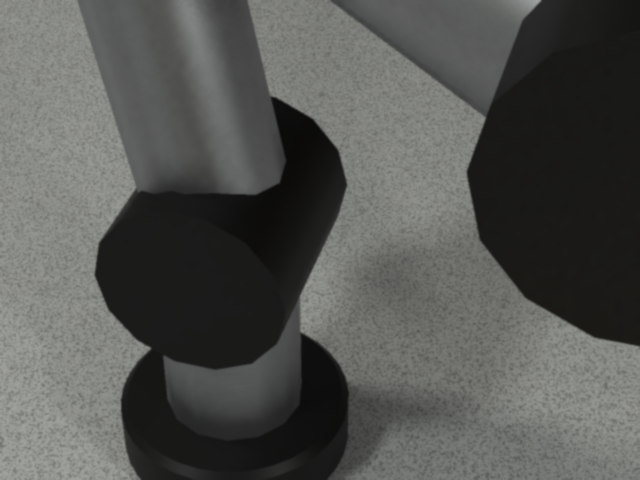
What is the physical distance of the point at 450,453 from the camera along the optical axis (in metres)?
0.777

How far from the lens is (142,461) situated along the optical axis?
29.23 inches

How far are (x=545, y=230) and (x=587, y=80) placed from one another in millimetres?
46

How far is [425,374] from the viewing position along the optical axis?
2.710 feet

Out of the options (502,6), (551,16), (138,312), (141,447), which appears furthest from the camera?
(141,447)

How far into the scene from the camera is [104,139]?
40.00 inches

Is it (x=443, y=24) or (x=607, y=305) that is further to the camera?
(x=443, y=24)

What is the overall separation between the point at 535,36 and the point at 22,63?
0.812 m

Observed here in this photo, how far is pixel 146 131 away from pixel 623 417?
0.343 meters

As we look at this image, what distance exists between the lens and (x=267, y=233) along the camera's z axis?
0.639m

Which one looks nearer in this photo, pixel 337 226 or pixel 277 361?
pixel 277 361

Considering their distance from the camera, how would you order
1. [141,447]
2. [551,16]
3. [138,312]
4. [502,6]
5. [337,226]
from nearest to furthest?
[551,16] → [502,6] → [138,312] → [141,447] → [337,226]

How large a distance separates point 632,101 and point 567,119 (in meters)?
0.016

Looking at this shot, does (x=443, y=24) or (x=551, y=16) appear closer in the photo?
(x=551, y=16)

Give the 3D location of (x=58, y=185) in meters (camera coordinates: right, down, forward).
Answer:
(-0.183, -0.038, 0.972)

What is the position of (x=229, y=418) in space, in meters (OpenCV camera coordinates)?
(-0.047, 0.094, 0.727)

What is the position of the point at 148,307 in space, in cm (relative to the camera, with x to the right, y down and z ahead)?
(-8.3, 3.3, 66.9)

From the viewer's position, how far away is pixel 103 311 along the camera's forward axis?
0.870m

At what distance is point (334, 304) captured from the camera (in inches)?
34.43

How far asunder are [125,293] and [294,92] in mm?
427

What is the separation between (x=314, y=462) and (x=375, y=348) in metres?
0.124

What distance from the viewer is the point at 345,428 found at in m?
0.763

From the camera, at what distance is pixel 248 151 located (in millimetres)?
636
